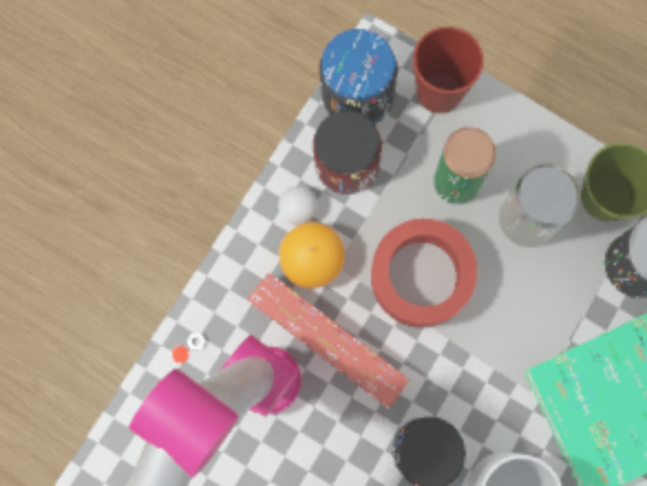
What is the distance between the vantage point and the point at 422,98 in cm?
108.6

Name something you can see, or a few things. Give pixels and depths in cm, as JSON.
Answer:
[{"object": "jar", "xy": [429, 453], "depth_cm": 95.4}, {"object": "can", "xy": [539, 206], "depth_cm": 97.7}, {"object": "cup", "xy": [447, 67], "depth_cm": 111.2}]

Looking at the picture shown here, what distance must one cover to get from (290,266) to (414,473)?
0.802 feet

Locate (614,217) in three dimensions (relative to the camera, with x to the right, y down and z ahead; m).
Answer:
(0.307, -0.026, 1.025)

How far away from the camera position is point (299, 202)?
3.505 feet

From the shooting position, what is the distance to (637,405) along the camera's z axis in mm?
1035

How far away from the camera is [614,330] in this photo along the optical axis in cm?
104.9

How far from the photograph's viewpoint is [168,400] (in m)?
0.71

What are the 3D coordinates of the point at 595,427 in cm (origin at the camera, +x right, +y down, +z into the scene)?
(28.3, 19.1, 103.2)

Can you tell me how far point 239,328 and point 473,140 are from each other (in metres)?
0.33

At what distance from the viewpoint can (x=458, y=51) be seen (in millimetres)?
1068

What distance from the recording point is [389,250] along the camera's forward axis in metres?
1.05

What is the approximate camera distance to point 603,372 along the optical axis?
1042 millimetres
